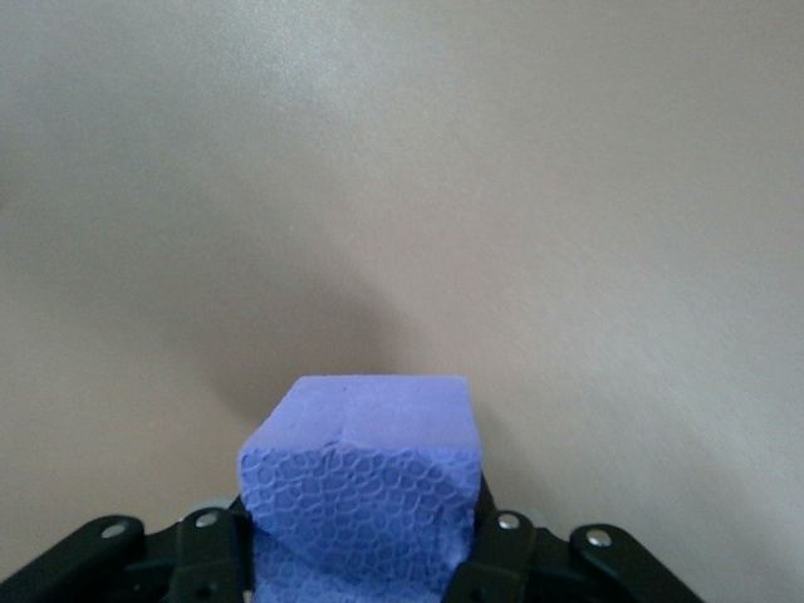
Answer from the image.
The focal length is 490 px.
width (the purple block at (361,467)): 5.6cm
